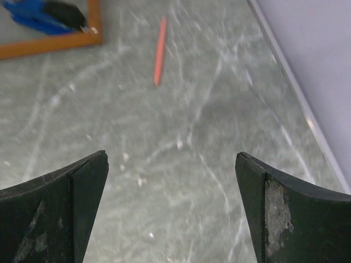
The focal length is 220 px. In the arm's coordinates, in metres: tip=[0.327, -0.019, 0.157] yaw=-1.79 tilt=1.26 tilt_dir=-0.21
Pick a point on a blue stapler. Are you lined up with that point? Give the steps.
Blue stapler: pixel (43, 15)
Where the gripper would land, going straight down: (178, 184)
Offset right in the picture ≈ -0.213 m
Offset up in the picture ≈ 0.250 m
Picture right, in the arm's axes = (cos(yaw), sin(yaw)) = (cos(-1.79), sin(-1.79)) = (-0.217, -0.976)
Picture up, in the arm's axes = (-sin(yaw), cos(yaw)) = (0.976, -0.217)
Move = offset right × picture right + offset up × picture up = -0.213 × (-0.217, -0.976) + 0.250 × (0.976, -0.217) = (0.290, 0.154) m
Goal = tip + move = (0.327, -0.019) + (0.290, 0.154) = (0.617, 0.135) m
Distance to move = √(0.290² + 0.154²) = 0.328 m
Lined up (within 0.02 m)? 0.328 ≥ 0.02, so no
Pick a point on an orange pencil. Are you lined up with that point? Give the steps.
Orange pencil: pixel (159, 51)
Where the gripper would land, going straight down: (178, 184)
Offset right in the picture ≈ -0.033 m
Offset up in the picture ≈ 0.216 m
Picture right, in the arm's axes = (cos(yaw), sin(yaw)) = (cos(-1.79), sin(-1.79)) = (-0.217, -0.976)
Picture up, in the arm's axes = (-sin(yaw), cos(yaw)) = (0.976, -0.217)
Move = offset right × picture right + offset up × picture up = -0.033 × (-0.217, -0.976) + 0.216 × (0.976, -0.217) = (0.218, -0.015) m
Goal = tip + move = (0.327, -0.019) + (0.218, -0.015) = (0.545, -0.034) m
Distance to move = √(0.218² + (-0.015)²) = 0.219 m
Lined up (within 0.02 m)? 0.219 ≥ 0.02, so no
